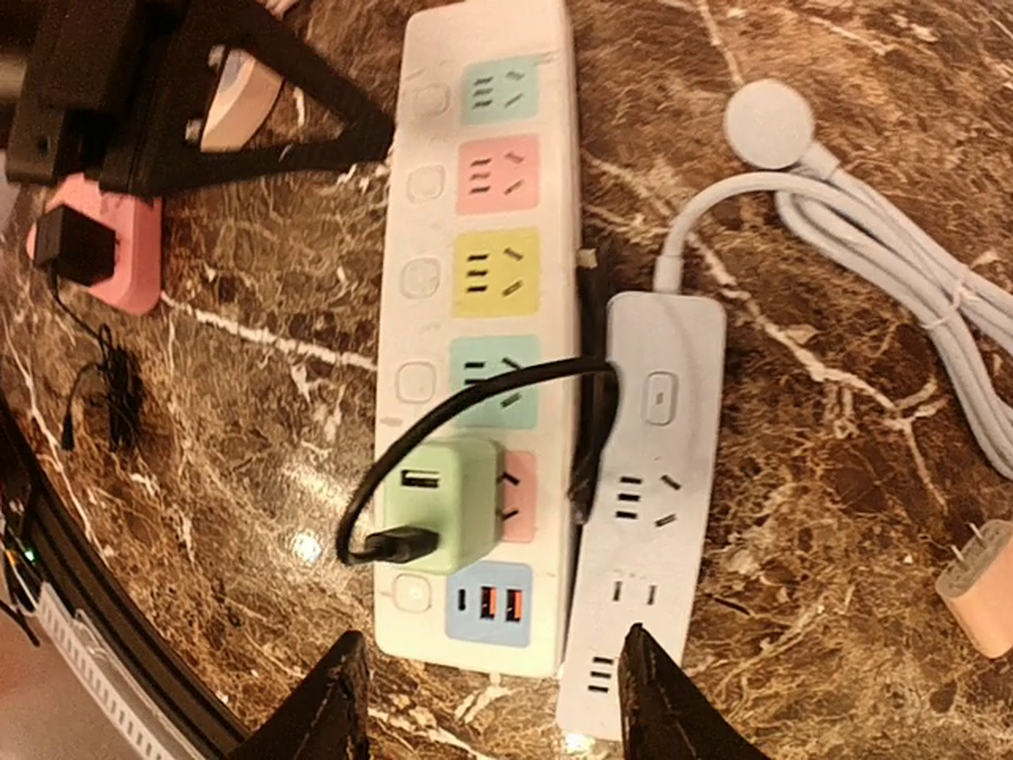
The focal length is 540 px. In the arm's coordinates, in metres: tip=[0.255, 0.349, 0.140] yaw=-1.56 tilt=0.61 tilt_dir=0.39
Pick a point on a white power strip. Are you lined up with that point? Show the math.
White power strip: pixel (641, 545)
Spot straight below the gripper: (563, 554)
Error right in the picture ≈ 0.028 m
Error up in the picture ≈ 0.004 m
Picture right, in the arm's axes = (cos(yaw), sin(yaw)) = (cos(-1.56), sin(-1.56)) = (0.011, -1.000)
Picture up, in the arm's axes = (-sin(yaw), cos(yaw)) = (1.000, 0.011)
Move = error right × picture right + error up × picture up = 0.028 × (0.011, -1.000) + 0.004 × (1.000, 0.011) = (0.004, -0.028) m
Target = tip + move = (0.255, 0.349) + (0.004, -0.028) = (0.259, 0.321) m
Distance to move = √(0.004² + (-0.028)²) = 0.028 m
Lined up (within 0.02 m)? 0.028 ≥ 0.02, so no
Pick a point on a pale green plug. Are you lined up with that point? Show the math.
Pale green plug: pixel (440, 491)
Spot straight below the gripper: (563, 554)
Error right in the picture ≈ -0.030 m
Error up in the picture ≈ 0.027 m
Picture right, in the arm's axes = (cos(yaw), sin(yaw)) = (cos(-1.56), sin(-1.56)) = (0.011, -1.000)
Picture up, in the arm's axes = (-sin(yaw), cos(yaw)) = (1.000, 0.011)
Move = error right × picture right + error up × picture up = -0.030 × (0.011, -1.000) + 0.027 × (1.000, 0.011) = (0.027, 0.030) m
Target = tip + move = (0.255, 0.349) + (0.027, 0.030) = (0.282, 0.379) m
Distance to move = √(0.027² + 0.030²) = 0.040 m
Lined up (within 0.02 m)? 0.040 ≥ 0.02, so no
